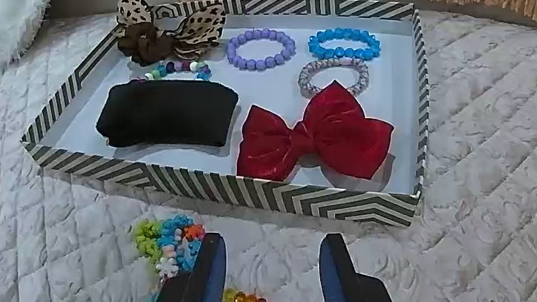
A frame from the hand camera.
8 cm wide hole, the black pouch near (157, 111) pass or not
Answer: yes
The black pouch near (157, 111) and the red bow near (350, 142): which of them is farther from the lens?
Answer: the black pouch
